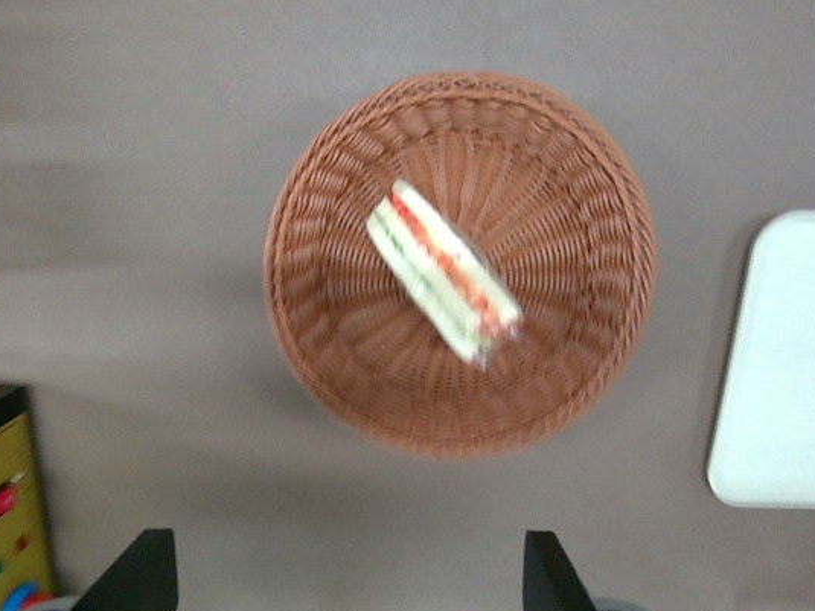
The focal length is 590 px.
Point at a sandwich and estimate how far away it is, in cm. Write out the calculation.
Position in the image: (441, 271)
Edge pixels: (410, 298), (470, 248)
Span in pixels = sqrt((470 - 410)**2 + (298 - 248)**2) = 78 px
Real span ~ 5.3 cm
Depth = focal length * real span / span in pixels = 590 * 5.3 / 78 = 40.1 cm
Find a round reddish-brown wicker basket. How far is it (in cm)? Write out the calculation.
Position in the image: (319, 342)
Edge pixels: (372, 436), (546, 89)
Span in pixels = sqrt((546 - 372)**2 + (436 - 89)**2) = 388 px
Real span ~ 28.9 cm
Depth = focal length * real span / span in pixels = 590 * 28.9 / 388 = 43.9 cm
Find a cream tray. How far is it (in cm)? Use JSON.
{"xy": [805, 357], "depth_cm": 51.1}
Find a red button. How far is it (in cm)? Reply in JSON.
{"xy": [8, 495], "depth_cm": 50.8}
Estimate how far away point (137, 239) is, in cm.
49.7
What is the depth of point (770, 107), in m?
0.454
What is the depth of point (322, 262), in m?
0.487
